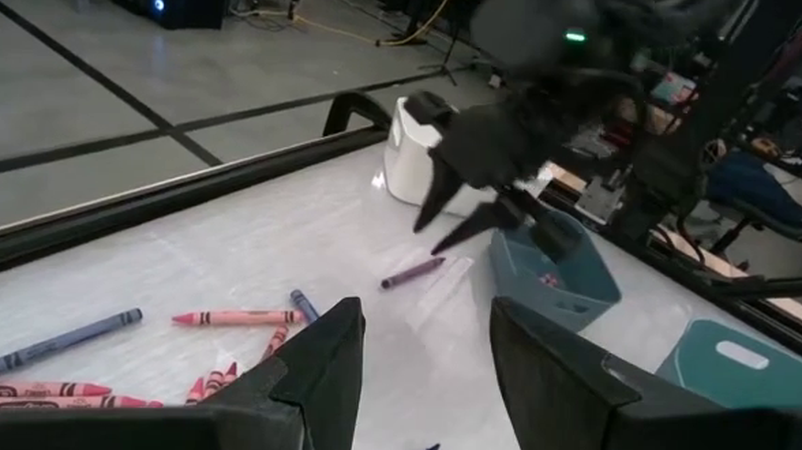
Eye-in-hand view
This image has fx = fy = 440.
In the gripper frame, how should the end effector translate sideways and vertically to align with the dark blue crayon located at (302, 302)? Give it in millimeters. 77 millimeters left; 109 millimeters down
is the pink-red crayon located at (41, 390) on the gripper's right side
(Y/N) N
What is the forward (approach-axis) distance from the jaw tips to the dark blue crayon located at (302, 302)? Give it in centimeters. 21.7 centimeters
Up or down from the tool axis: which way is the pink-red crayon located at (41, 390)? down
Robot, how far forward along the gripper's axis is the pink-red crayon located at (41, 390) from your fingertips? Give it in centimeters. 9.5 centimeters
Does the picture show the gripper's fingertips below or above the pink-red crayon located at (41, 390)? above
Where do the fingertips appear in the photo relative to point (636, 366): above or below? above
